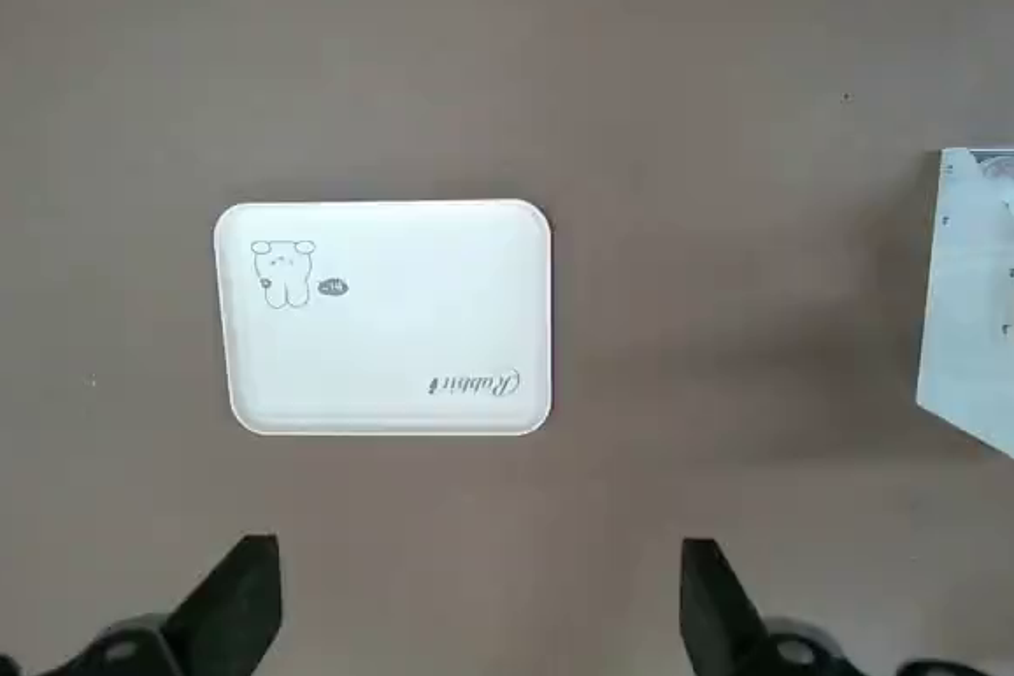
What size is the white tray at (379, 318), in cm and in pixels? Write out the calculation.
Physical size ≈ 31.1 cm
Edges: (221, 317), (549, 317)
Apparent size = 549 - 221 = 328 px
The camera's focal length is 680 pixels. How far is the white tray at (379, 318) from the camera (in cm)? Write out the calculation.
Depth = focal length * physical size / apparent size = 680 * 31.1 / 328 = 64.5 cm
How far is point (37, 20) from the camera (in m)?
0.597
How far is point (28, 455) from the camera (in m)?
0.680
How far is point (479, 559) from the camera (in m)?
0.690
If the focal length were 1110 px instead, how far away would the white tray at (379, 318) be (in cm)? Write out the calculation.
Depth = focal length * physical size / apparent size = 1110 * 31.1 / 328 = 105.2 cm
